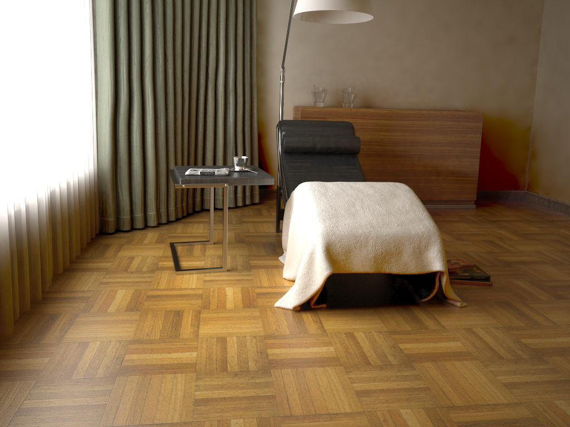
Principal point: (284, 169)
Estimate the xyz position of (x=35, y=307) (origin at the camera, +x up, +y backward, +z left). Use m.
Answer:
(-0.61, -2.18, 1.11)

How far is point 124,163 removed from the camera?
3365mm

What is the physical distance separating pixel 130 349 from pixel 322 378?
0.73 metres

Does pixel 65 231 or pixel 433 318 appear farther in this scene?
pixel 65 231

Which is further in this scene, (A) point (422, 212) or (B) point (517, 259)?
(B) point (517, 259)

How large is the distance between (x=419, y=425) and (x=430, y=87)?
382 centimetres

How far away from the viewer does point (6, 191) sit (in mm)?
1813

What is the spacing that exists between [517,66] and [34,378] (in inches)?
190

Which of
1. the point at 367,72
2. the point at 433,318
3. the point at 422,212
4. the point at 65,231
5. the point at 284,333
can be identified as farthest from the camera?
the point at 367,72

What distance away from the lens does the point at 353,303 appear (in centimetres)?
232

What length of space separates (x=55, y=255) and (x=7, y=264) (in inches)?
26.1

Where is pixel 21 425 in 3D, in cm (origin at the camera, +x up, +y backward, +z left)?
(-73, -140, 75)

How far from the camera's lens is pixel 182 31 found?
145 inches

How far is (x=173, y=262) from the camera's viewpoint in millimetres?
2793

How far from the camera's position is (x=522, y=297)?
8.07 ft

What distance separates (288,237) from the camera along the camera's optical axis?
287 cm

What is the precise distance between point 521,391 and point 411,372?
36 centimetres

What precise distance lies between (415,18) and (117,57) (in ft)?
9.29

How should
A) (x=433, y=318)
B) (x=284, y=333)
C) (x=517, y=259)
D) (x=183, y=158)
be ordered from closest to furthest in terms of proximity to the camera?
(x=284, y=333)
(x=433, y=318)
(x=517, y=259)
(x=183, y=158)

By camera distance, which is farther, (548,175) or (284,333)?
(548,175)

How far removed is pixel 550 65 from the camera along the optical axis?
473cm

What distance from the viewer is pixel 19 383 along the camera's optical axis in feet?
5.26

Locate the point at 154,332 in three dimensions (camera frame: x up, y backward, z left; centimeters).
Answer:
(-66, -198, 53)
